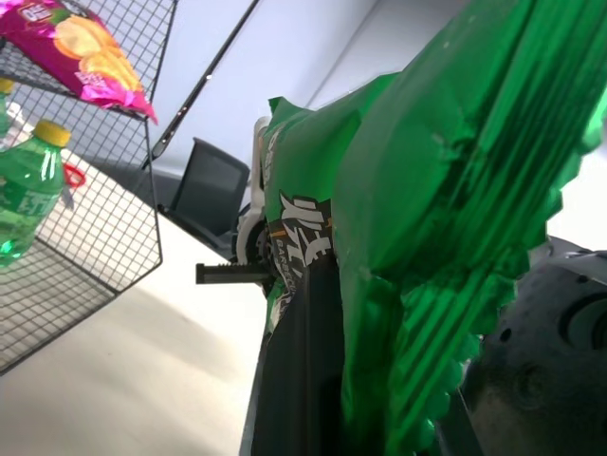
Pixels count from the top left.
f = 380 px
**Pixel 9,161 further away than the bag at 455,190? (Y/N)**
Y

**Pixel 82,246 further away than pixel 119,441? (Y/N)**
Y

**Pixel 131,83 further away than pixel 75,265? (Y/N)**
N

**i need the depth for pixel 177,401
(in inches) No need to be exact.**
Estimated at 15 in.

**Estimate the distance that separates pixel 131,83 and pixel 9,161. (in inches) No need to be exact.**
About 5 in apart.

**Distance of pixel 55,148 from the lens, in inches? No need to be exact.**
Depth: 14 in.

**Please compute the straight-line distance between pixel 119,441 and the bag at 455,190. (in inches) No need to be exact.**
roughly 14 in

